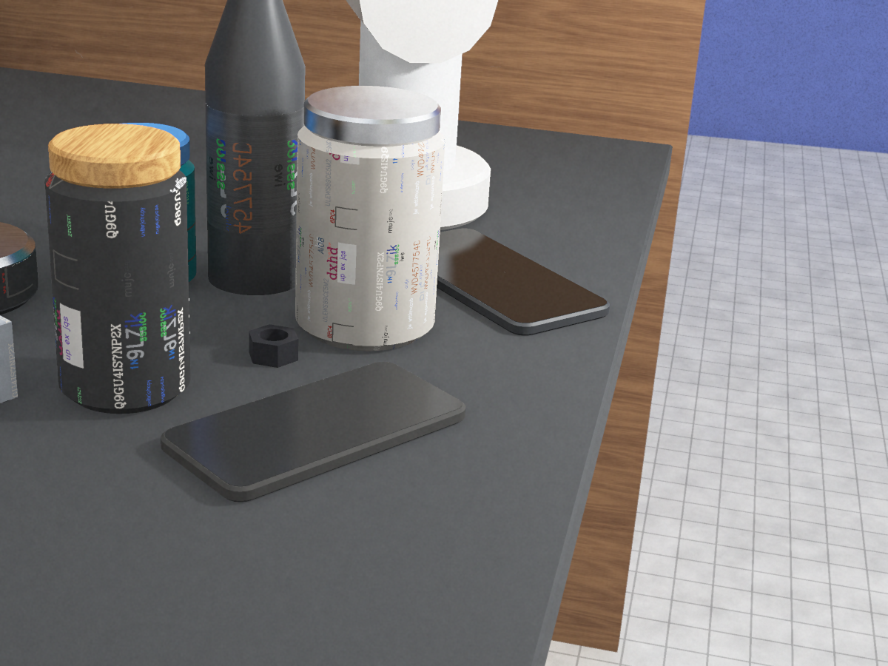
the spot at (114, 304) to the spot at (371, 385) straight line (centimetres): 14
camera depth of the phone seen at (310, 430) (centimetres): 67
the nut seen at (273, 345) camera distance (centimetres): 74
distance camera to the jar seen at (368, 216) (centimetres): 74
